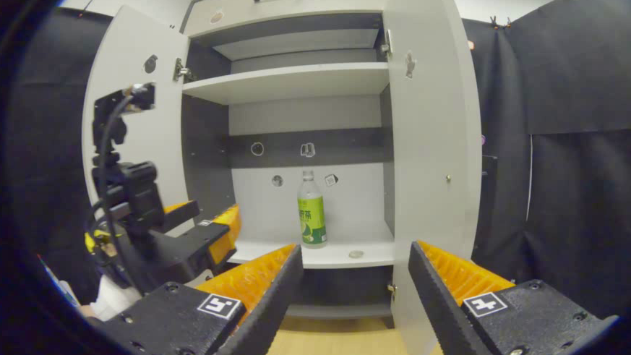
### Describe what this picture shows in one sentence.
A wrist or gripper camera looks past orange-padded gripper fingers into an open white and grey cabinet with a green-labelled clear bottle standing on a shelf, while another gripper is visible at the left.

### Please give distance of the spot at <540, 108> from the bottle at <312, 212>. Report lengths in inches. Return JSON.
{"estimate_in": 43.3}

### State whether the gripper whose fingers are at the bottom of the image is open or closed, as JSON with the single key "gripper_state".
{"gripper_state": "open"}

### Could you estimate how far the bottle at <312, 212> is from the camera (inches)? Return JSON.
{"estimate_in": 21.9}

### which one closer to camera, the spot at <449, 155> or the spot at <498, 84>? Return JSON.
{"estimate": "spot at <449, 155>"}

